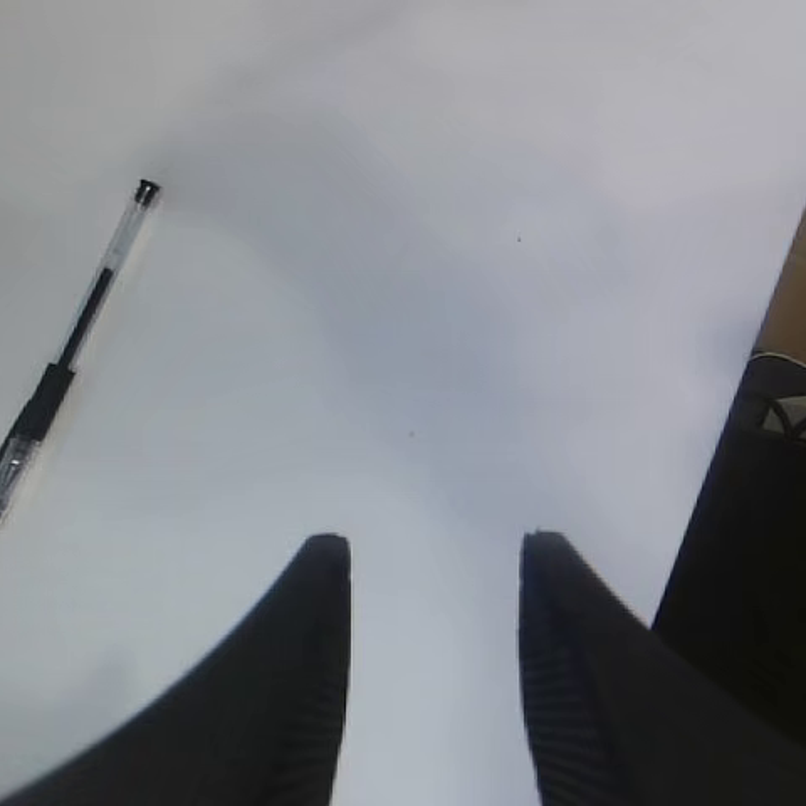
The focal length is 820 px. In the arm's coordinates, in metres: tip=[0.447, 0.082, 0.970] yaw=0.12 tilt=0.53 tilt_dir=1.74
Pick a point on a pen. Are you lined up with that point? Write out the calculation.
Pen: at (29, 429)
Going straight down, the gripper lands at: (442, 542)
Error right in the image ≈ -0.160 m
Error up in the image ≈ 0.041 m
Image right, in the arm's axes = (cos(yaw), sin(yaw)) = (cos(0.12), sin(0.12)) = (0.993, 0.120)
Image up, in the arm's axes = (-sin(yaw), cos(yaw)) = (-0.120, 0.993)
Move = error right · image right + error up · image up = -0.160 · (0.993, 0.120) + 0.041 · (-0.120, 0.993) = (-0.164, 0.022) m
Target = tip + move = (0.447, 0.082) + (-0.164, 0.022) = (0.283, 0.104) m
Length of the move = √((-0.164)² + 0.022²) = 0.165 m
Lined up (within 0.02 m)? 0.165 ≥ 0.02, so no
